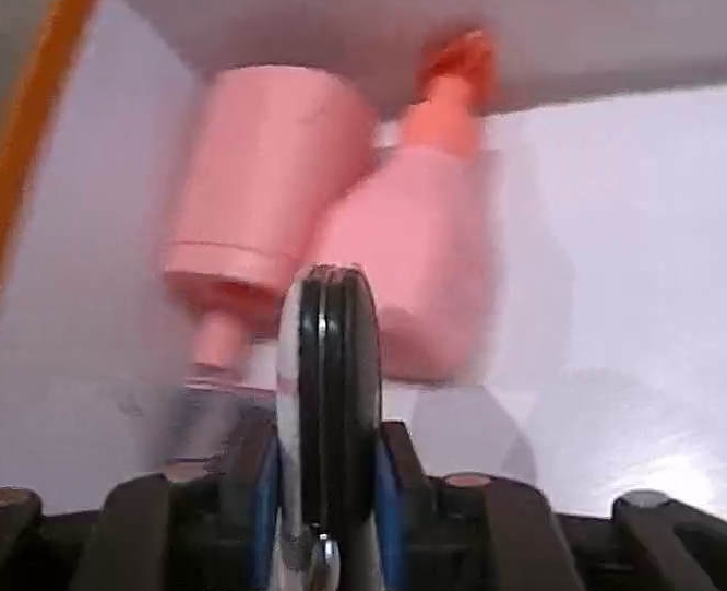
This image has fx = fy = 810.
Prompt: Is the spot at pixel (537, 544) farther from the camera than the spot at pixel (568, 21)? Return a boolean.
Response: false

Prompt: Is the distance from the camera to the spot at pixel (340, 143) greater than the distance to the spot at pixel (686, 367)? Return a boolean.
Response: true

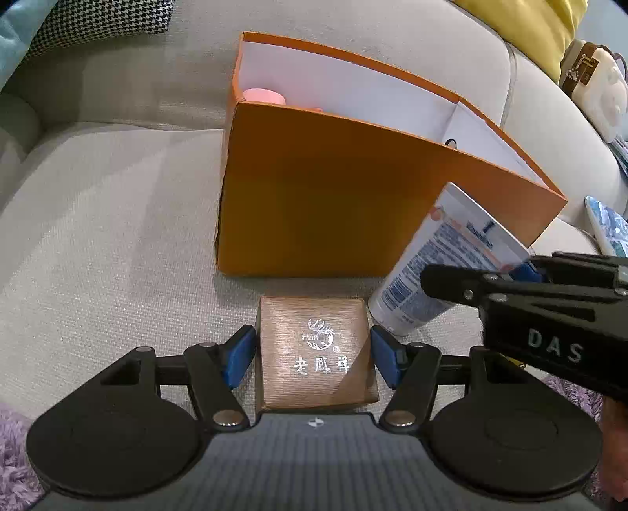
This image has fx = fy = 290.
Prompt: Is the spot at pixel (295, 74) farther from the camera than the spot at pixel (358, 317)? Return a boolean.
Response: true

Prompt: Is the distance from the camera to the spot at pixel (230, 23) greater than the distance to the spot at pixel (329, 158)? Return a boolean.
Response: true

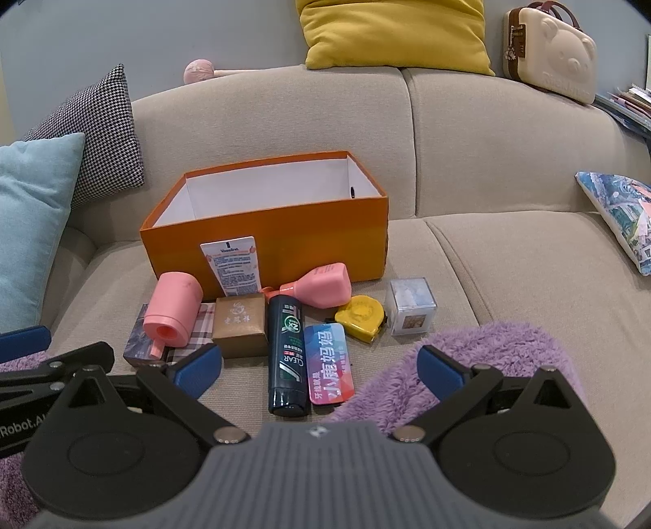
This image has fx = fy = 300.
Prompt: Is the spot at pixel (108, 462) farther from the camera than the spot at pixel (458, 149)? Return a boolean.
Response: false

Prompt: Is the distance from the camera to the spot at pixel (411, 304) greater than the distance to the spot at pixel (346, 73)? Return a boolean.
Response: false

